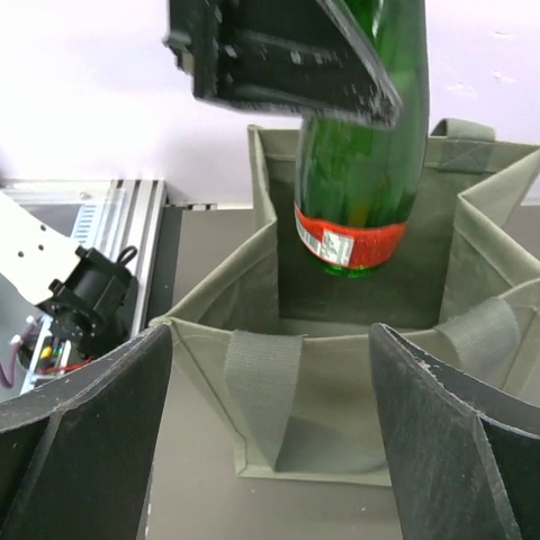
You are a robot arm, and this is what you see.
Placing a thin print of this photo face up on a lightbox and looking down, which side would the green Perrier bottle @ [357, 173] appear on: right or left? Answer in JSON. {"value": "right"}
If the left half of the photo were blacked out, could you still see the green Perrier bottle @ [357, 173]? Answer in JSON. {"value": "yes"}
